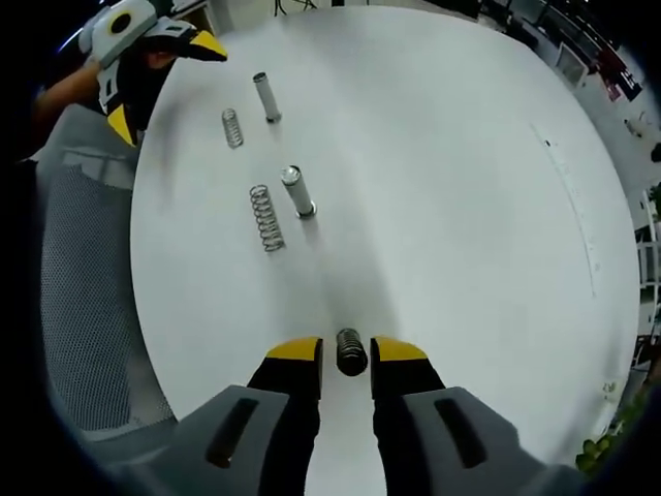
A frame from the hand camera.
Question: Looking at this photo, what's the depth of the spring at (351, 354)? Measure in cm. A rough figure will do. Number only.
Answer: 10

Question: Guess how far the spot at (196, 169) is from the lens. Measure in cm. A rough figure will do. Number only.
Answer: 18

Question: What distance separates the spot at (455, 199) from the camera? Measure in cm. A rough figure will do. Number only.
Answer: 17

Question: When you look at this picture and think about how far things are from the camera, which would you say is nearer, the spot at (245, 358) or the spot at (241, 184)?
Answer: spot at (245, 358)

